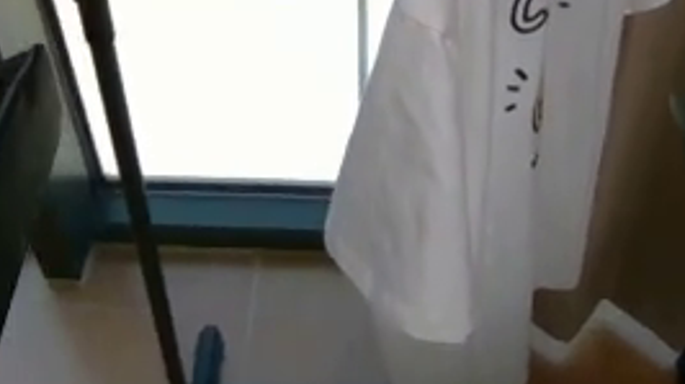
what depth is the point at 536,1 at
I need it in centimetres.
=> about 58.0 centimetres
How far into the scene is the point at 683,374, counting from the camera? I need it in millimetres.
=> about 1365 millimetres
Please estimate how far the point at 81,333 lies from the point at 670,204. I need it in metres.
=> about 0.983 metres
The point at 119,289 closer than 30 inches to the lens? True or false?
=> false
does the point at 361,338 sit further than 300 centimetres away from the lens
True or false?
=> false
